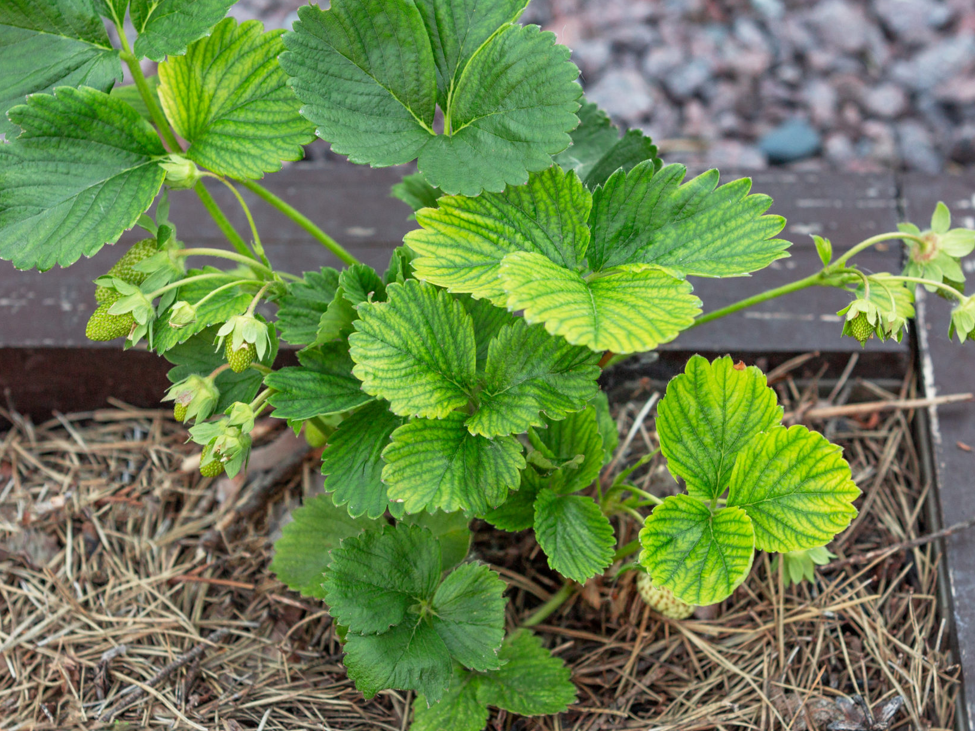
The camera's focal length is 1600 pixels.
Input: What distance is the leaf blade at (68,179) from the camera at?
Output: 0.531 meters
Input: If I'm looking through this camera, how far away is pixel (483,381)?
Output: 0.543 meters
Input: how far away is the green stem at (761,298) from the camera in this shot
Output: 0.557 meters
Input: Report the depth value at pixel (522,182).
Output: 0.529 meters
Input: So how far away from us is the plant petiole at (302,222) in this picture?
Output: 0.582 meters
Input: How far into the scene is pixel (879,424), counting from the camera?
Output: 0.687 meters
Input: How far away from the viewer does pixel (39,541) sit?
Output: 0.669 meters
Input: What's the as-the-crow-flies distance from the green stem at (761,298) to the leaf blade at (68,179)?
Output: 0.240 meters
